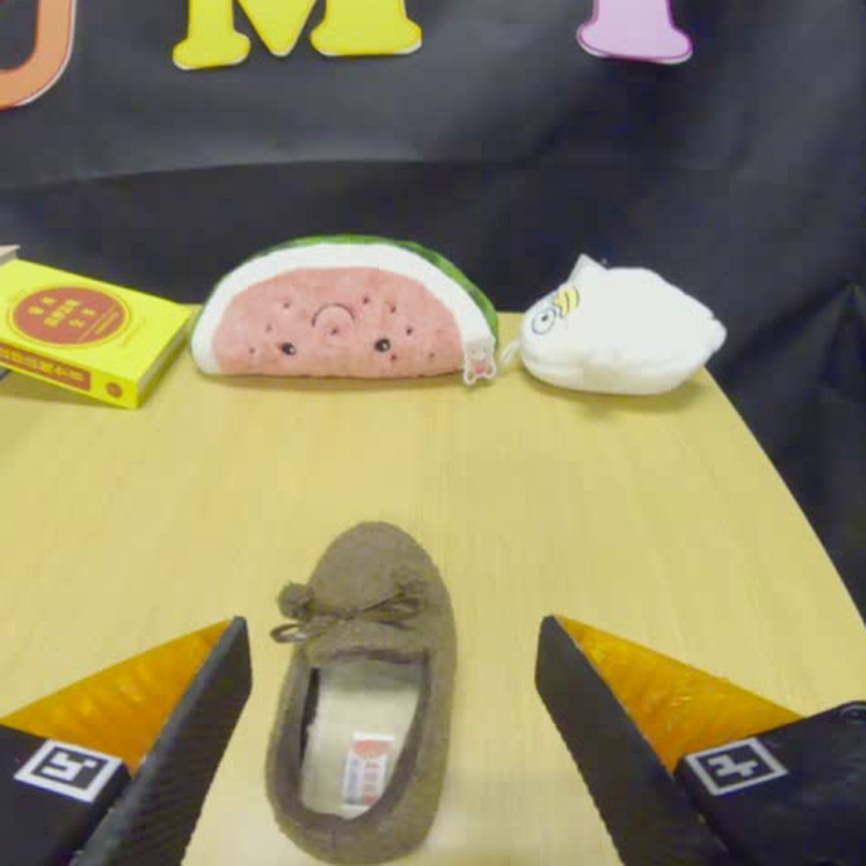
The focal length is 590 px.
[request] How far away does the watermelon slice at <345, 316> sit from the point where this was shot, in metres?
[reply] Approximately 0.539 metres.
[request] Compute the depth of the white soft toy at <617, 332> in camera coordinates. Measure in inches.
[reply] Approximately 19.7 inches.
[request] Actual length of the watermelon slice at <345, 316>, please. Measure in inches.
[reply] Approximately 10.7 inches.
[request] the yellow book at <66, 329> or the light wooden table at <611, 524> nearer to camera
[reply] The light wooden table.
